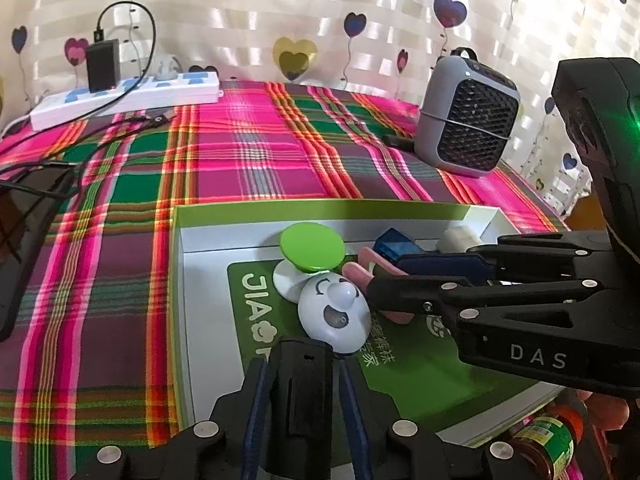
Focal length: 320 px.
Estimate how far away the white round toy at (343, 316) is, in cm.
15.0
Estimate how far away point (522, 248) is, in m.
0.141
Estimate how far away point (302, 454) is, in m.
0.100
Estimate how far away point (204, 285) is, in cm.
16.8
